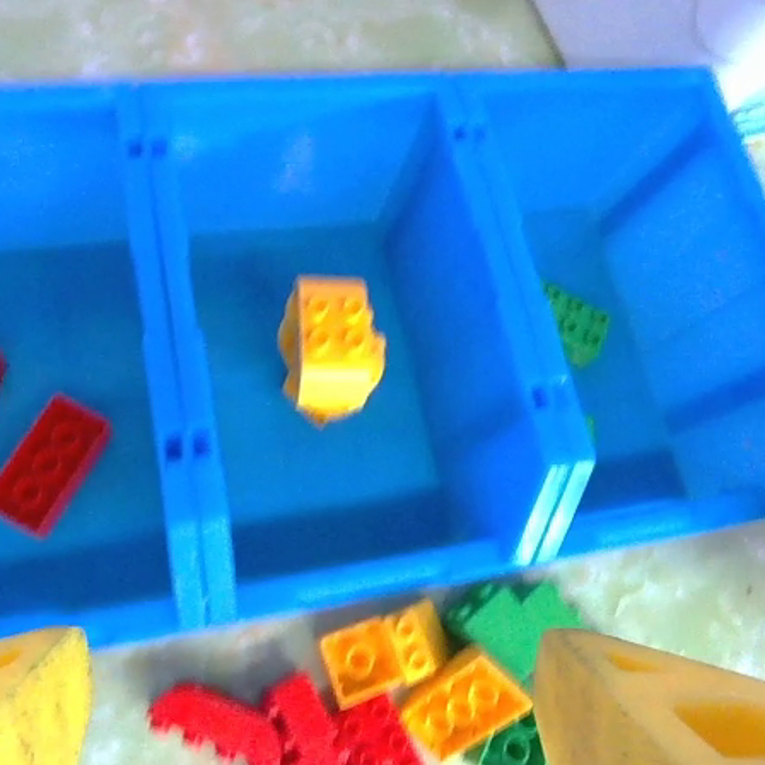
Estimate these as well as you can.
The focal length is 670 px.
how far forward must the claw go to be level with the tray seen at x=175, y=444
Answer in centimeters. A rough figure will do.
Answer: 15 centimeters
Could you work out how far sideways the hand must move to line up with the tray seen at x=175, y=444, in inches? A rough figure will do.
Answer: 2 inches to the left
